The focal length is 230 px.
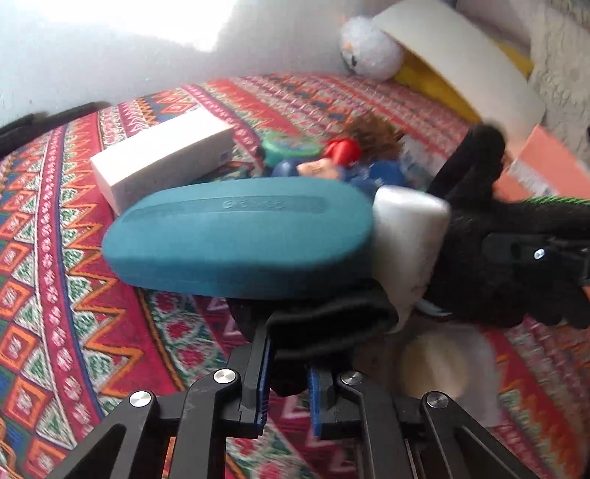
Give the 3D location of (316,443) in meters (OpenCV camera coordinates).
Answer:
(0.010, 0.103, 0.087)

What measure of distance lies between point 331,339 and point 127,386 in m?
0.110

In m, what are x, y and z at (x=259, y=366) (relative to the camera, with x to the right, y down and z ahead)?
(-0.012, 0.044, 0.074)

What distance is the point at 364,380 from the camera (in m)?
0.069

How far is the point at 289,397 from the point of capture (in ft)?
0.337

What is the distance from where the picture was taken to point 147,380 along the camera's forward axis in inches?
3.59

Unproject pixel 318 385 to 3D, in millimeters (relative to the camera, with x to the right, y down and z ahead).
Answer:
(8, 49, 69)

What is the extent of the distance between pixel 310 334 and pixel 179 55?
50.4cm

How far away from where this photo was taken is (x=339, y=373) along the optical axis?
0.246ft

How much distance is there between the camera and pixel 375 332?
0.083 meters

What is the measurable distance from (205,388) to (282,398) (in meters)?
0.057

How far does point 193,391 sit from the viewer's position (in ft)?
0.195

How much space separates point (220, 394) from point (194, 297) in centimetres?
7.7

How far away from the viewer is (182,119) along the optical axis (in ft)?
0.587

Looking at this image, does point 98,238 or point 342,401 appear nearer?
point 342,401

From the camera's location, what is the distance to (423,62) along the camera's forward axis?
0.445m

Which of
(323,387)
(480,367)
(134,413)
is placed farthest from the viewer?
(480,367)

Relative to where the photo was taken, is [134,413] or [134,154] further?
[134,154]

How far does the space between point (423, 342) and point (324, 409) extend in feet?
0.346

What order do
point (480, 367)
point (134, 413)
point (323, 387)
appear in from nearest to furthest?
point (134, 413) < point (323, 387) < point (480, 367)

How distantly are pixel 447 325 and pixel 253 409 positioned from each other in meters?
0.152

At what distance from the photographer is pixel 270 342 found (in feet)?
0.283
